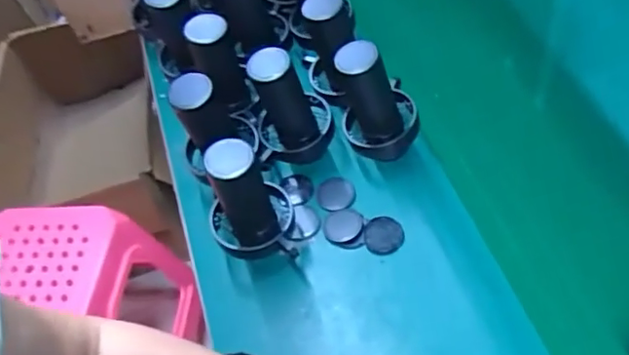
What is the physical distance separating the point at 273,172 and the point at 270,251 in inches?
5.96

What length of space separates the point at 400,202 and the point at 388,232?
0.050m

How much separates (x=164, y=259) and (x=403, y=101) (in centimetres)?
81.9

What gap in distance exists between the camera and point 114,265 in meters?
1.170

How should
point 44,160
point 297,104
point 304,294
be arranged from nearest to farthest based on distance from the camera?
point 304,294 < point 297,104 < point 44,160

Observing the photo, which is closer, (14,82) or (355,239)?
(355,239)

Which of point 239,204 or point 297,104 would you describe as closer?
point 239,204

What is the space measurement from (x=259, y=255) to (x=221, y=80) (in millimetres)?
244

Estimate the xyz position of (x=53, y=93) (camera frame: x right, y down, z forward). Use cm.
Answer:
(-79.3, -24.7, 188.5)

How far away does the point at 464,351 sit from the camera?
58.6 cm

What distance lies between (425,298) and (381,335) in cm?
7.1

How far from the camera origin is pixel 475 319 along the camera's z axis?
1.985 feet

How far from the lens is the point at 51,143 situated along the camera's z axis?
172.8cm

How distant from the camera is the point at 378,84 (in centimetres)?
75.8

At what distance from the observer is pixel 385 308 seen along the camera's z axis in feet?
2.067

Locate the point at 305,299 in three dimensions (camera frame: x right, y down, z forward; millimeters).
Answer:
(-8, 149, 664)

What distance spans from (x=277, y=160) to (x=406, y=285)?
0.250 meters

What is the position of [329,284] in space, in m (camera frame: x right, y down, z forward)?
(0.021, 0.131, 0.666)

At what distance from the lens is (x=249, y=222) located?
2.237 feet

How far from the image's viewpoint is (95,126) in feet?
5.912

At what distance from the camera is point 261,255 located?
0.668 m

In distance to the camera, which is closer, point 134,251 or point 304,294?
point 304,294

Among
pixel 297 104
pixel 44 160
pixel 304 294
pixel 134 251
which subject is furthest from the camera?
pixel 44 160
